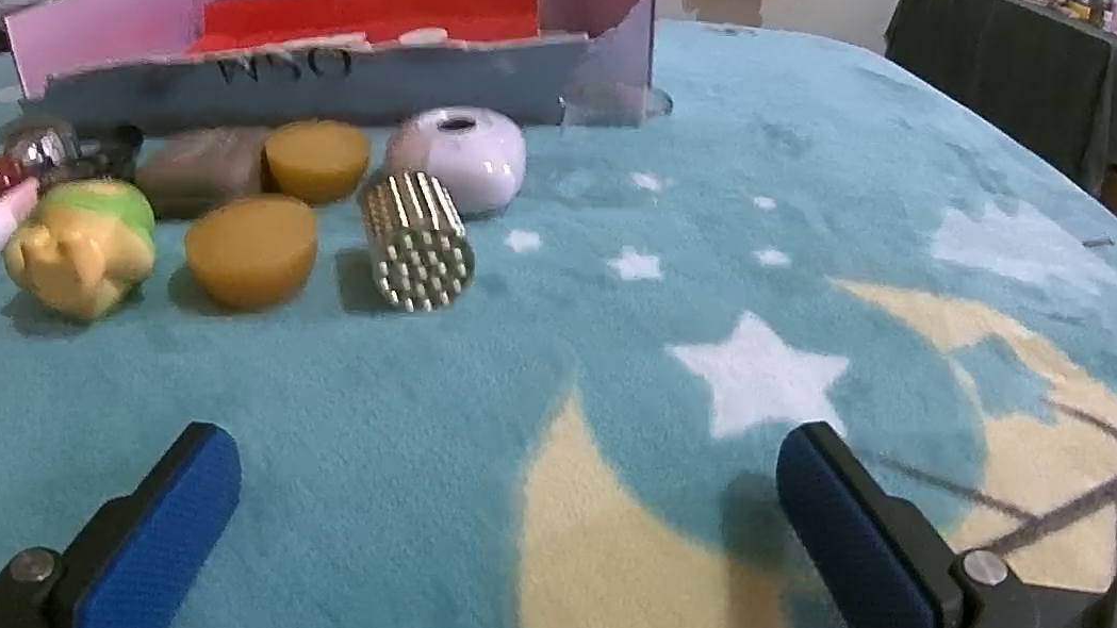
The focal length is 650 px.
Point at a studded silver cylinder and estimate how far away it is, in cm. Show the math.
Position in the image: (419, 245)
Edge pixels: (406, 171), (431, 309)
Apparent span = √((431 - 406)² + (309 - 171)²) = 140 px
Actual span ≈ 3.7 cm
Distance from the camera = focal length · actual span / apparent span = 650 · 3.7 / 140 = 17.2 cm
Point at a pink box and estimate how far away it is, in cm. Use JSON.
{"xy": [105, 33], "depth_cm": 33.5}
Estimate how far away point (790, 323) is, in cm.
15.7
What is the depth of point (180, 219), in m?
0.205
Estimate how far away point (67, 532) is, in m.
0.096
